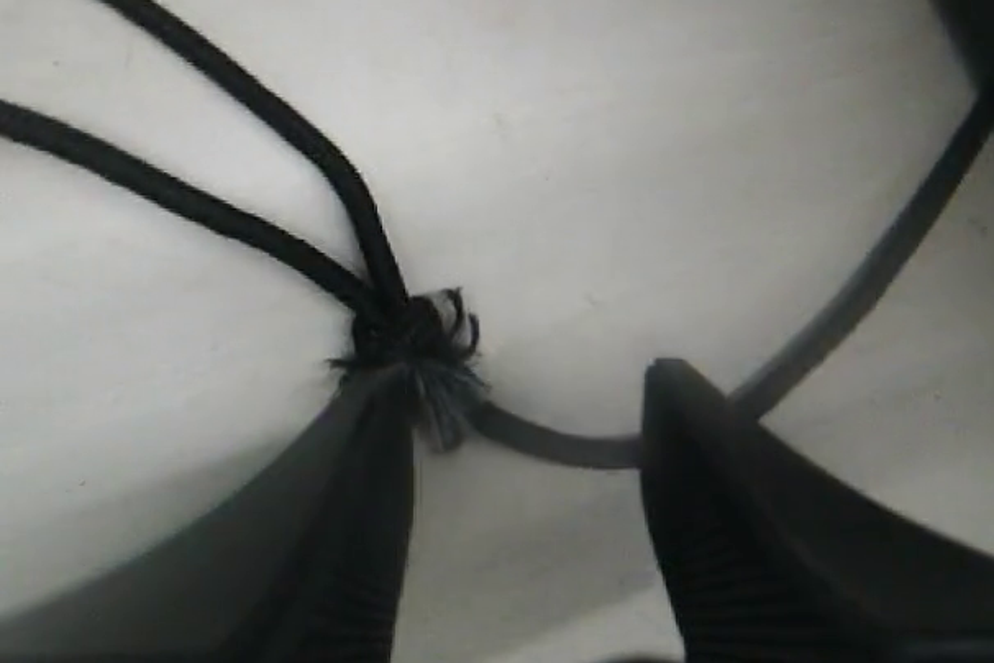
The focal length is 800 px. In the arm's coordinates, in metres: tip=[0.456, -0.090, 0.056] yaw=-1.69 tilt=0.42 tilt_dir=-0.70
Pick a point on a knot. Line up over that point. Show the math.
Knot: at (419, 340)
Spot straight below the gripper: (455, 378)
Error right in the picture ≈ -0.009 m
Error up in the picture ≈ 0.009 m
Picture right, in the arm's axes = (cos(yaw), sin(yaw)) = (cos(-1.69), sin(-1.69)) = (-0.119, -0.993)
Picture up, in the arm's axes = (-sin(yaw), cos(yaw)) = (0.993, -0.119)
Move = error right × picture right + error up × picture up = -0.009 × (-0.119, -0.993) + 0.009 × (0.993, -0.119) = (0.010, 0.008) m
Target = tip + move = (0.456, -0.090) + (0.010, 0.008) = (0.466, -0.082) m
Length of the move = √(0.010² + 0.008²) = 0.013 m
Lined up already (within 0.02 m)? 0.013 < 0.02, so yes
